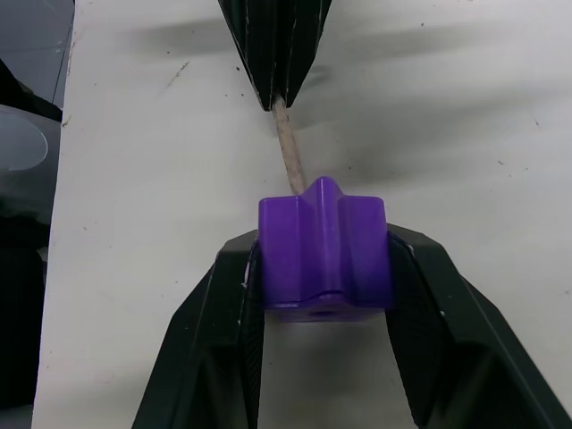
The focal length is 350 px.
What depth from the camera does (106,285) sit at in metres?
0.105

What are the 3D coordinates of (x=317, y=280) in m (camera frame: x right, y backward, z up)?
(0.007, -0.075, -0.015)

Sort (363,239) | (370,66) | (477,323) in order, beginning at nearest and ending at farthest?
(477,323)
(363,239)
(370,66)

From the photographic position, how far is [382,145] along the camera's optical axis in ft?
0.400

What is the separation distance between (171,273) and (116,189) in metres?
0.037

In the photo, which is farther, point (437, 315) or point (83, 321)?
point (83, 321)

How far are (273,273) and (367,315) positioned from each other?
27 mm

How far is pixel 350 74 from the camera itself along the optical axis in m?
0.136

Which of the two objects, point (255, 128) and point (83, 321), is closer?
point (83, 321)

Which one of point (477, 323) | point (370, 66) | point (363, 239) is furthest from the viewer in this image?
point (370, 66)

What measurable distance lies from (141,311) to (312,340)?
0.165ft

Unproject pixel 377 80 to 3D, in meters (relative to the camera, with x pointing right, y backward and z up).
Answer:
(0.036, -0.134, 0.050)

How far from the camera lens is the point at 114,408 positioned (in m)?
0.092

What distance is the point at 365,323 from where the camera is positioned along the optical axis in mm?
93

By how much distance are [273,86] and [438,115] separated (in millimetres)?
63

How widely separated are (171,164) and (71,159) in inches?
1.46

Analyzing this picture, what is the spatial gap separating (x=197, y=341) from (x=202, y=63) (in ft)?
0.383

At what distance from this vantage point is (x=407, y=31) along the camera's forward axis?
0.144 m

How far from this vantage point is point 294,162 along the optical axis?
0.361ft

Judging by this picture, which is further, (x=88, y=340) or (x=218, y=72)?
(x=218, y=72)

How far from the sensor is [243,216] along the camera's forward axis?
112mm

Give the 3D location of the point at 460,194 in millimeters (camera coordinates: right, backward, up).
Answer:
(57, -114, 6)

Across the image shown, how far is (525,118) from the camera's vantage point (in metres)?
0.126
